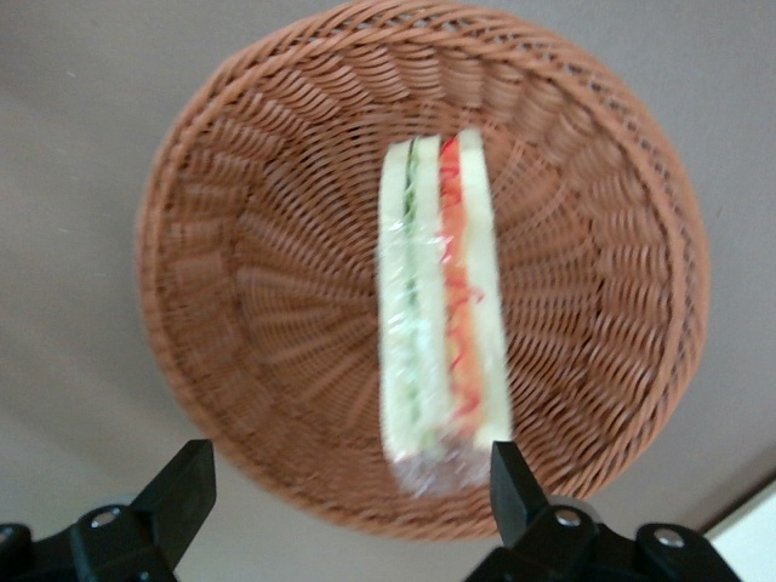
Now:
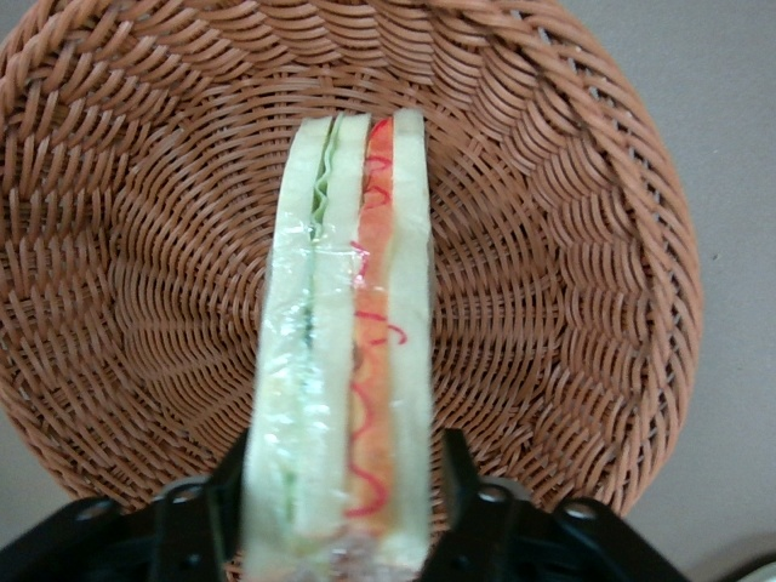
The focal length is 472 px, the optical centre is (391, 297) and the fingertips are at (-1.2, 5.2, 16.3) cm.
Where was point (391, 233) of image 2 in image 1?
[465, 224]
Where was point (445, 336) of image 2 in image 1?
[509, 299]
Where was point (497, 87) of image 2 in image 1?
[533, 107]
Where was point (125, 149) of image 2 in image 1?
[246, 183]
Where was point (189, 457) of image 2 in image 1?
[307, 423]
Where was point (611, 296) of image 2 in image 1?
[637, 251]
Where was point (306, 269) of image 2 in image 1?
[405, 255]
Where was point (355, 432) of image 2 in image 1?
[454, 362]
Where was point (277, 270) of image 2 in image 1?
[385, 258]
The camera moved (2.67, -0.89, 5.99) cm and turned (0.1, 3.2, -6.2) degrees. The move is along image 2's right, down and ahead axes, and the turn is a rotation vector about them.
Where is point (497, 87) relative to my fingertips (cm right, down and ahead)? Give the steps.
Match in image 1: (533, 107)
Lens distortion: small
Corrected for the turn = (533, 107) rotated by (-0.1, -3.2, 6.2) degrees = (524, 126)
Shift in y = 126 - 87 = 39 px
Pixels from centre = 126 - 297 = -171 px
Depth = (focal length · move down - pixels from centre · move ahead) / shift = (472 · (-0.89) - (-171) · 5.99) / 39 = (-420.08 - (-1024.29)) / 39 = 604.21 / 39 = 15.5 cm
Right of the camera = (x - centre x) · depth / focal length = (497 - 391) · 15.5 / 472 = 3.5 cm
Down from the camera = (y - centre y) · depth / focal length = (87 - 297) · 15.5 / 472 = -6.9 cm
From the fingertips = (right, down, depth) - fingertips = (3.5, -6.9, 15.5) - (-1.2, 5.2, 16.3) = (4.7, -12.1, -0.8) cm
Between the fingers? no
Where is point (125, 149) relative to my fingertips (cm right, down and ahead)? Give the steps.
Match in image 1: (246, 183)
Lens distortion: small
Corrected for the turn = (246, 183) rotated by (-0.1, -3.2, 6.2) degrees = (230, 165)
Shift in x = 230 - 125 = 105 px
Pixels from centre = 230 - 391 = -161 px
Depth = (focal length · move right - pixels from centre · move ahead) / shift = (472 · 2.67 - (-161) · 5.99) / 105 = (1260.24 - (-964.39)) / 105 = 2224.63 / 105 = 21.2 cm
Right of the camera = (x - centre x) · depth / focal length = (125 - 391) · 21.2 / 472 = -11.9 cm
Down from the camera = (y - centre y) · depth / focal length = (149 - 297) · 21.2 / 472 = -6.6 cm
From the fingertips = (right, down, depth) - fingertips = (-11.9, -6.6, 21.2) - (-1.2, 5.2, 16.3) = (-10.7, -11.8, 4.9) cm
Between the fingers? no
